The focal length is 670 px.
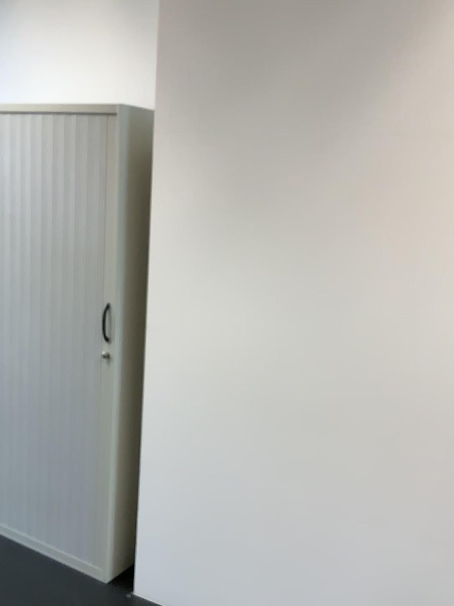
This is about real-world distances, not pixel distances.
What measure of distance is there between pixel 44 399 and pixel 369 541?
1.45 meters

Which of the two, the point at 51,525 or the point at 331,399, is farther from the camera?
the point at 51,525

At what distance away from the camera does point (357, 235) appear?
2.11 metres

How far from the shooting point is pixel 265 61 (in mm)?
2189

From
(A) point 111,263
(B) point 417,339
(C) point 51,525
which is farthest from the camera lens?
(C) point 51,525

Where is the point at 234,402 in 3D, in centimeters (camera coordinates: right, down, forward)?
(3, 36, 240)

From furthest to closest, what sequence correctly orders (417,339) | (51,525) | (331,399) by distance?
(51,525) > (331,399) > (417,339)

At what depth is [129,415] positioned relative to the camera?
2.65 meters

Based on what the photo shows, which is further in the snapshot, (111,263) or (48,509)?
(48,509)

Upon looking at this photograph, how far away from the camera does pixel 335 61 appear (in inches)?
81.9

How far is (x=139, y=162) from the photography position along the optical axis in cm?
246

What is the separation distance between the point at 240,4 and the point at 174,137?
1.59 feet

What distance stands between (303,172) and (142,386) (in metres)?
1.02

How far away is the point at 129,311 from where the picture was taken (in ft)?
8.45

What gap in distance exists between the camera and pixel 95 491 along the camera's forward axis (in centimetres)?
275

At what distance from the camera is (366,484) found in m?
2.19

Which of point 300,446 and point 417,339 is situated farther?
point 300,446

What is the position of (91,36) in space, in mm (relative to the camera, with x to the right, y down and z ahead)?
(-616, -1218, 3109)

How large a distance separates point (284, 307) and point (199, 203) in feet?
1.57

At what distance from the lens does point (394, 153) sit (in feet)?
6.65

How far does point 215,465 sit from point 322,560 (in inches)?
19.7

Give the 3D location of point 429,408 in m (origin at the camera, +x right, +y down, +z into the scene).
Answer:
(0.63, 0.33, 2.07)

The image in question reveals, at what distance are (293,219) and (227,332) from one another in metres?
0.47
